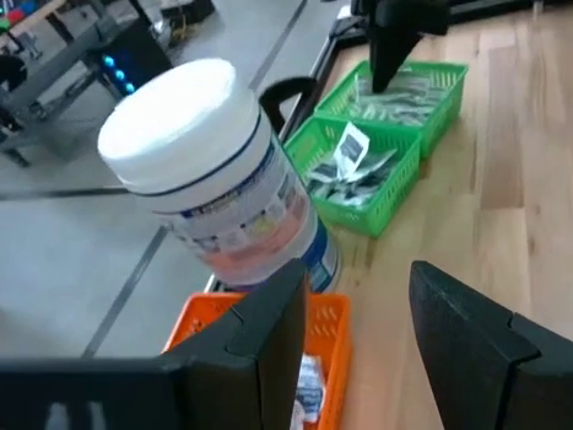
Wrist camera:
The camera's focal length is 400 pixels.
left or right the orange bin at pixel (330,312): Left
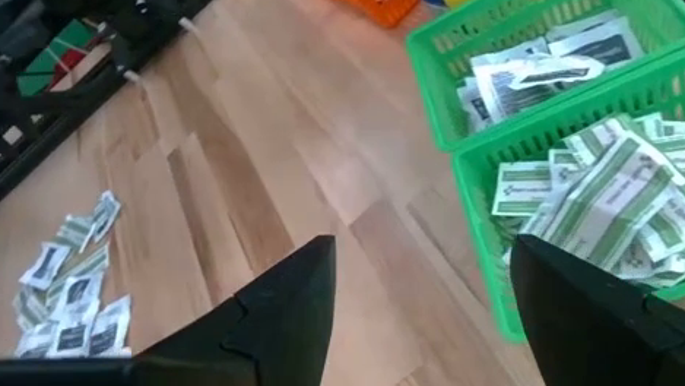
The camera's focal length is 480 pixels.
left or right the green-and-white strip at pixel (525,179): Right
